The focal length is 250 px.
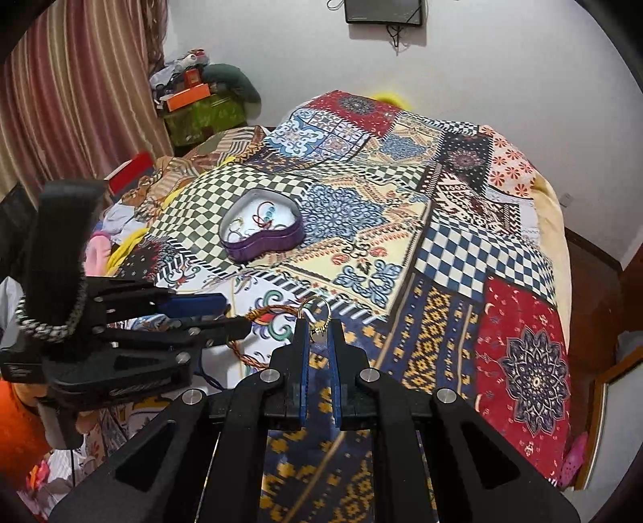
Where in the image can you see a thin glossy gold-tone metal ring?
(314, 309)

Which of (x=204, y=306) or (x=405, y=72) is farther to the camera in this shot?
(x=405, y=72)

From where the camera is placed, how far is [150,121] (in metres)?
1.288

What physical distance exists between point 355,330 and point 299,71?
5.271ft

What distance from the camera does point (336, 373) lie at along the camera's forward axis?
81 millimetres

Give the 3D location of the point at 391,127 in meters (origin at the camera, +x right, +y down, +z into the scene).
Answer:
(0.213, -0.380, 0.582)

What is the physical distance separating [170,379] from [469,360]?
223 mm

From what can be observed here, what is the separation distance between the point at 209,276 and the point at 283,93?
1.581m

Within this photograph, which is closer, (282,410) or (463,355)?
(282,410)

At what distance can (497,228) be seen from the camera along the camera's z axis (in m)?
0.297

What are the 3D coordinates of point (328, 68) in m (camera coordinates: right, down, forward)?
(0.088, -1.151, 1.109)

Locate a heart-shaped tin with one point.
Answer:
(263, 237)

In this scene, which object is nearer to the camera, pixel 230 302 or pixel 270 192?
pixel 230 302

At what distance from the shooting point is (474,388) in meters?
0.150

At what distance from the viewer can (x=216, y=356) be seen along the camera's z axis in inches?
6.73

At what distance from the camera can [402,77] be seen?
979 mm

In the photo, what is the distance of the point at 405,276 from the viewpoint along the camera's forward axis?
0.224 meters

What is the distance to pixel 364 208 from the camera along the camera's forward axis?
0.312 meters

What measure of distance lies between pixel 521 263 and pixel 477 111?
1200 millimetres
